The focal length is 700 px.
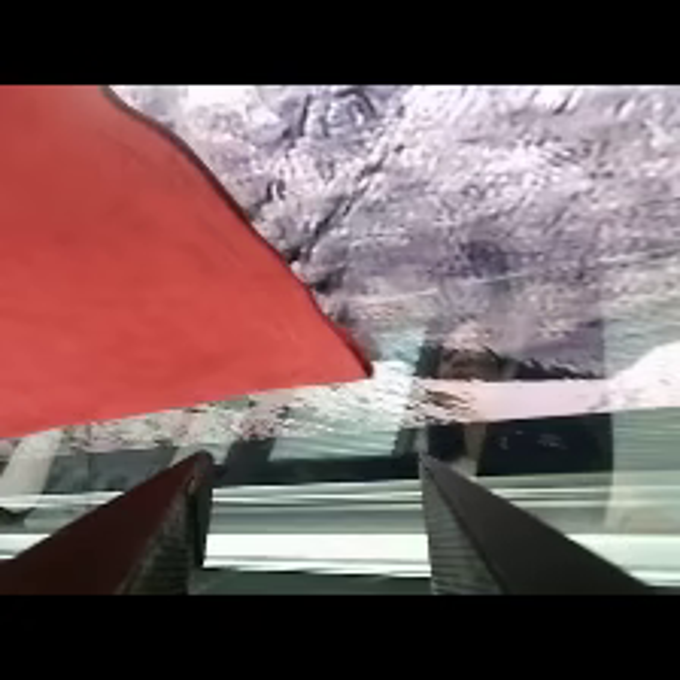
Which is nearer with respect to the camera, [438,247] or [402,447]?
[438,247]

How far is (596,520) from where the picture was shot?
1.069ft

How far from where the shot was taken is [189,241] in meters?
0.26

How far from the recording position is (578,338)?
244 millimetres

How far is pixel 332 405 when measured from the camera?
1.026ft

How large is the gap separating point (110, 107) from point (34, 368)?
0.17 m

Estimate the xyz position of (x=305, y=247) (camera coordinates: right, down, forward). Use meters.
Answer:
(0.003, -0.046, 0.246)

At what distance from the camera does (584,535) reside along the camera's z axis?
13.29 inches

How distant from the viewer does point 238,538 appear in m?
0.45

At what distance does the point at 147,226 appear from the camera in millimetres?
258

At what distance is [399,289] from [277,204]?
0.172ft

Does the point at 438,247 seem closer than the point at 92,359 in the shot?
Yes

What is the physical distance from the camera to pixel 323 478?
1.190 ft

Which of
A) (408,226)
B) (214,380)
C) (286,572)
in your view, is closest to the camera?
(408,226)

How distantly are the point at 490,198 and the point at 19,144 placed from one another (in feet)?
0.53

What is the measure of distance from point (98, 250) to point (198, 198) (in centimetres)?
5.6

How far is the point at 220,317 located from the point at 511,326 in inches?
4.51

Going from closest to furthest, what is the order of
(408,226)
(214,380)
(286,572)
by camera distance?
(408,226)
(214,380)
(286,572)

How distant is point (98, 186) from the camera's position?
250 millimetres

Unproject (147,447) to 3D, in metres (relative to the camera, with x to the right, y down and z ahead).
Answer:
(-0.084, 0.039, 0.389)

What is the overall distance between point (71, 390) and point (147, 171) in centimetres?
16.0

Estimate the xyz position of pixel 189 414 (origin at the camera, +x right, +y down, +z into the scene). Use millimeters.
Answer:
(-54, 18, 351)

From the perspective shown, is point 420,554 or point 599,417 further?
point 420,554
